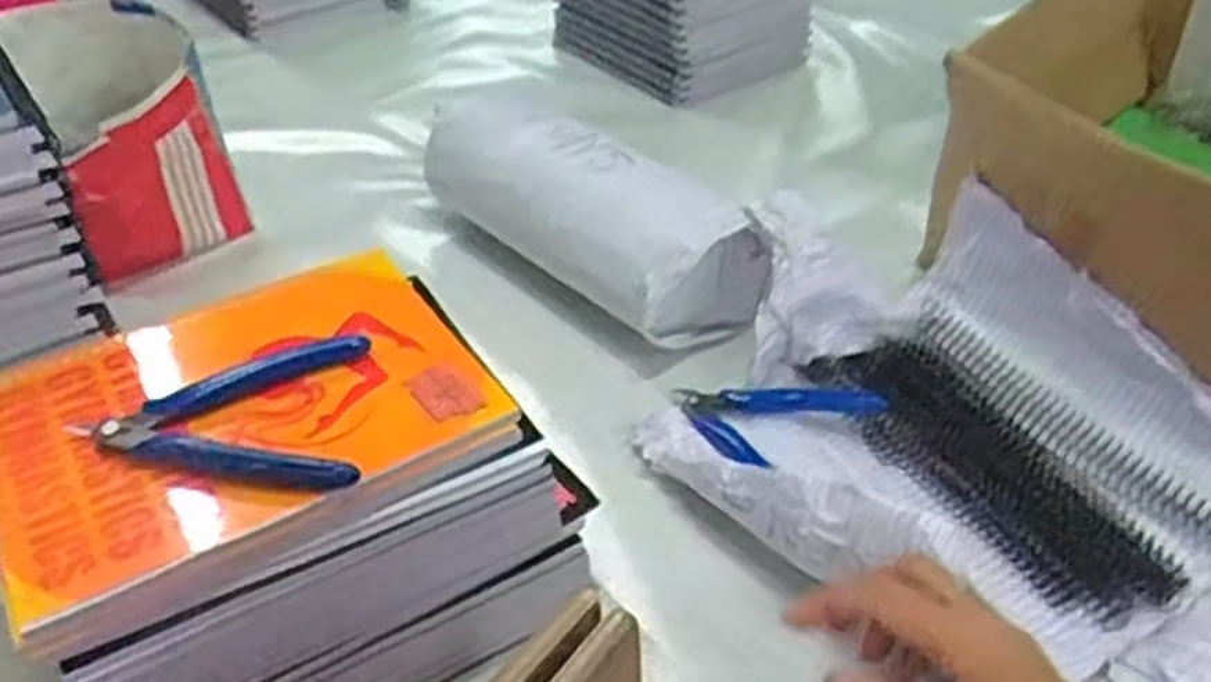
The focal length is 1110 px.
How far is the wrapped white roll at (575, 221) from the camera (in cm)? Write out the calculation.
Opposite edges: (440, 107), (755, 317)
True size: about 25.5 cm
Size in the image = sqrt((755 - 440)^2 + (317 - 107)^2) = 379 px
Depth = focal length * true size / size in the image = 1110 * 25.5 / 379 = 74.7 cm
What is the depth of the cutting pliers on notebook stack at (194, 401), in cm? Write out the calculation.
Opposite edges: (98, 447), (355, 466)
True size: about 10.8 cm
Size in the image = sqrt((355 - 98)^2 + (466 - 447)^2) = 258 px
Depth = focal length * true size / size in the image = 1110 * 10.8 / 258 = 46.5 cm
